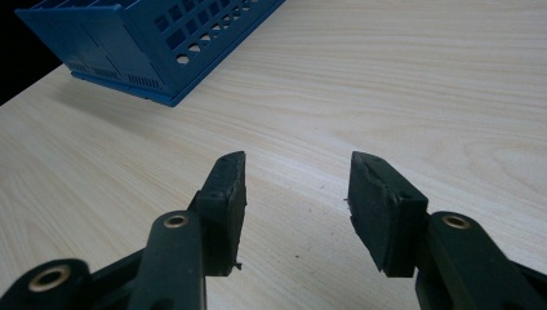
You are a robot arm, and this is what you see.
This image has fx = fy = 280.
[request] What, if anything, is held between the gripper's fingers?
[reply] Nothing is held between the gripper's fingers.
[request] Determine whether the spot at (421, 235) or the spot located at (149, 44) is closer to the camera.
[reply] The spot at (421, 235)
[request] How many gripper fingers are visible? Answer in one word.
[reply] Two
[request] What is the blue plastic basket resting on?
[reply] The blue plastic basket is on a light wood-grain surface.
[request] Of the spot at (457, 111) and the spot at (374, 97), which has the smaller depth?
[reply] The spot at (457, 111)
